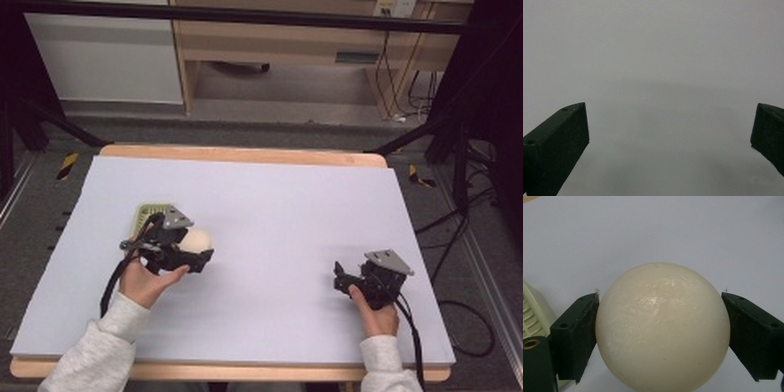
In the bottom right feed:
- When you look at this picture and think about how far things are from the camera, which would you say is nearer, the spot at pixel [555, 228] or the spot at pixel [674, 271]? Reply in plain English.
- Of the spot at pixel [555, 228] and the spot at pixel [674, 271], nearest the camera position is the spot at pixel [674, 271].
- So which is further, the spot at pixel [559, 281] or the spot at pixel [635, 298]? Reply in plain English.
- Of the spot at pixel [559, 281] and the spot at pixel [635, 298], the one farther from the camera is the spot at pixel [559, 281].
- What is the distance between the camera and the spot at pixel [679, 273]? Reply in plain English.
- The range from the camera to the spot at pixel [679, 273] is 84 millimeters.
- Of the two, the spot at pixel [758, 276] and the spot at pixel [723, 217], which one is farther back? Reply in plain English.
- In this photo, of the spot at pixel [758, 276] and the spot at pixel [723, 217], the more distant one is the spot at pixel [723, 217].
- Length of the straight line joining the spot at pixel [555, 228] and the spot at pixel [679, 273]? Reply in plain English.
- Measured in 3D, the distance from the spot at pixel [555, 228] to the spot at pixel [679, 273] is 248 millimeters.
